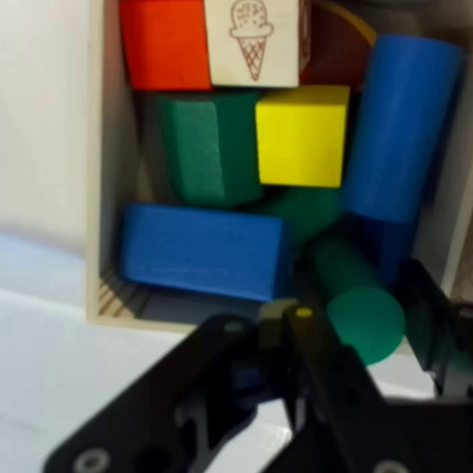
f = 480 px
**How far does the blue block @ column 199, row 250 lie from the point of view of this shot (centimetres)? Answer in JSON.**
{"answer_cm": 16.0}

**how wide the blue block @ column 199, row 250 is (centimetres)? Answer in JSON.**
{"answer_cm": 2.7}

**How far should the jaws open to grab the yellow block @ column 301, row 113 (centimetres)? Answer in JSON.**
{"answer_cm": 2.9}

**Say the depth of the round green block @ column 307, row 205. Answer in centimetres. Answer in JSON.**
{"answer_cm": 17.9}

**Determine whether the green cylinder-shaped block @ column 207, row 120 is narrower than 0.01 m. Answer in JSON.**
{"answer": false}

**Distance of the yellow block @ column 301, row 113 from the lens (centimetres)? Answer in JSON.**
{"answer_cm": 15.6}

